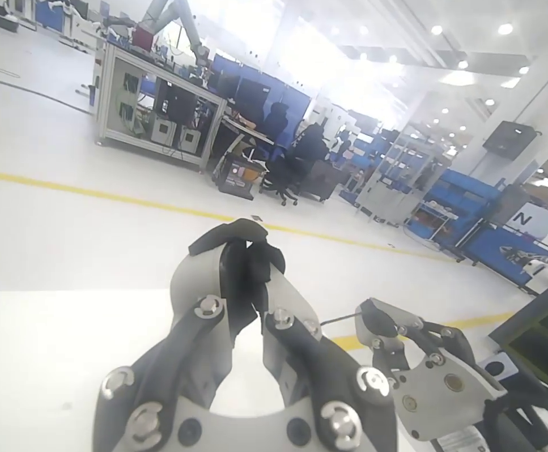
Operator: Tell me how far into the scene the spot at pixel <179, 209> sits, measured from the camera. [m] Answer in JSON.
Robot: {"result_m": 2.235}
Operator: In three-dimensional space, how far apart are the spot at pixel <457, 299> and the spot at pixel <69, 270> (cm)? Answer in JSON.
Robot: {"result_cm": 437.6}
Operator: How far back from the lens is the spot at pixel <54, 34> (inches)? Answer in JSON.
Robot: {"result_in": 276.2}
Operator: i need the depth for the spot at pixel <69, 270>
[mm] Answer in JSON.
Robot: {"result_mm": 1155}
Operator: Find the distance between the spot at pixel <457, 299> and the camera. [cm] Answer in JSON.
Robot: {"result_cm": 363.2}
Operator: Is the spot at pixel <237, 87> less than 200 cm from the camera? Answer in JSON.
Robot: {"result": false}
